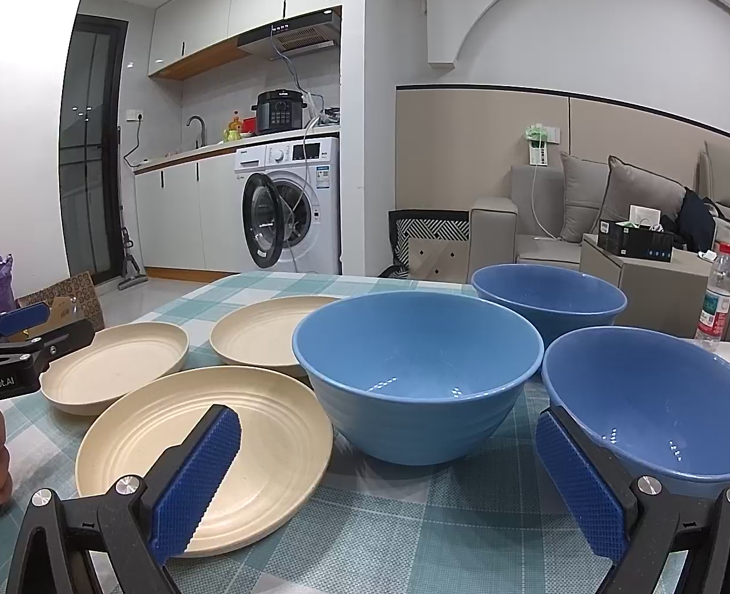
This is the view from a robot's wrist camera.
farthest of the spot at (411, 552) and the spot at (122, 226): The spot at (122, 226).
est. distance the spot at (411, 552) to the spot at (392, 244): 2.07 metres.
less depth (the spot at (314, 271) vs the spot at (605, 466)): The spot at (605, 466).
3D dist the spot at (314, 271) to the spot at (122, 226): 1.73 metres.
measured distance the spot at (664, 123) to the spot at (504, 108): 1.03 metres.
the spot at (664, 123) camera depth: 1.38 metres.
